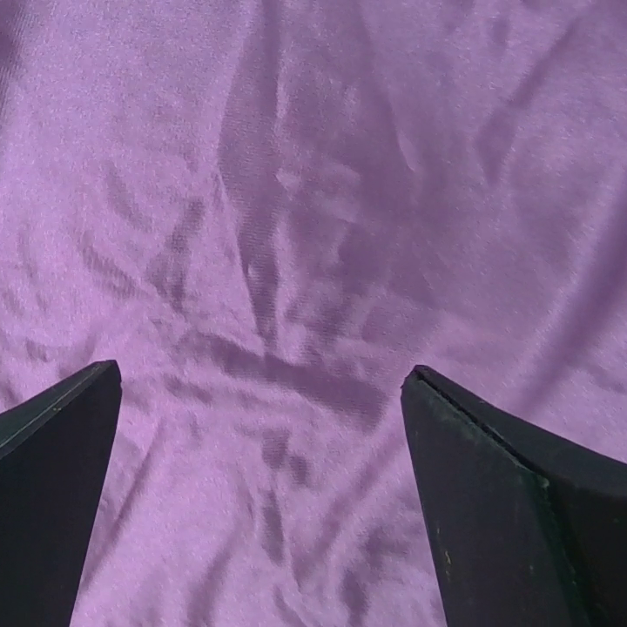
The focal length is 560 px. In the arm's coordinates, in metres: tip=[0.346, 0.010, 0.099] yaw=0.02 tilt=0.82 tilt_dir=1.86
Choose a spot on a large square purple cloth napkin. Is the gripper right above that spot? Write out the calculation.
Large square purple cloth napkin: at (273, 198)
Spot straight below the gripper: (318, 334)
Offset right in the picture ~ -0.018 m
Offset up in the picture ~ 0.055 m
Picture right, in the arm's axes = (cos(yaw), sin(yaw)) = (cos(0.02), sin(0.02)) = (1.000, 0.020)
Picture up, in the arm's axes = (-sin(yaw), cos(yaw)) = (-0.020, 1.000)
Move = offset right * picture right + offset up * picture up = -0.018 * (1.000, 0.020) + 0.055 * (-0.020, 1.000) = (-0.019, 0.055) m
Target = tip + move = (0.346, 0.010) + (-0.019, 0.055) = (0.327, 0.065) m
Length of the move = sqrt((-0.019)**2 + 0.055**2) = 0.058 m
Lined up (within 0.02 m)? 0.058 >= 0.02, so no
